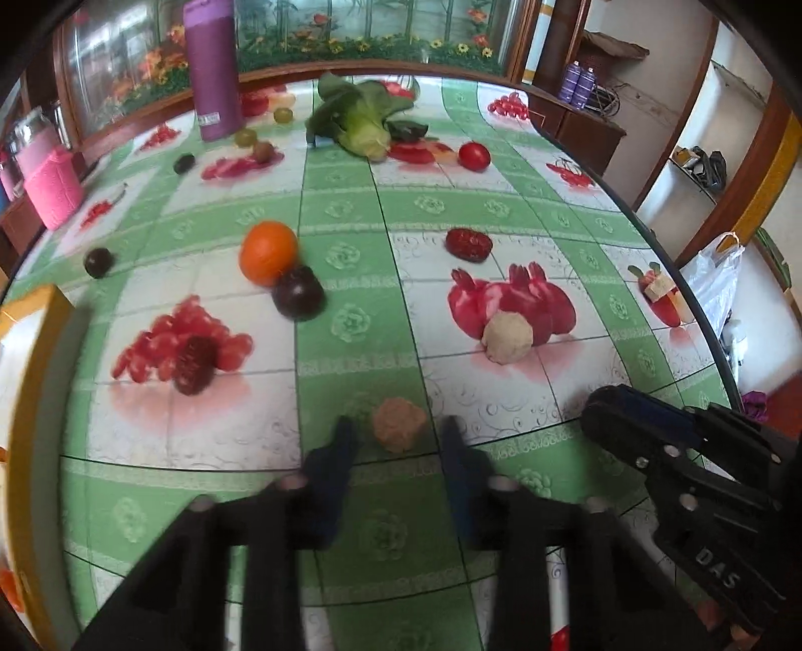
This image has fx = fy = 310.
Along the camera's depth axis, the dark red berry relative to the bok choy is closer.
In this photo, the way the dark red berry must go, left or right, to reach the tomato at pixel column 475, row 155 is right.
Compared with the red date, the dark red berry sits to the left in the photo.
The dark red berry, as compared with the bok choy, is found further to the left in the image.
In this shot, the vertical image direction of the bok choy with respect to the red date is up.
The way the red date must go, vertically in the frame, to land at the dark red berry is down.
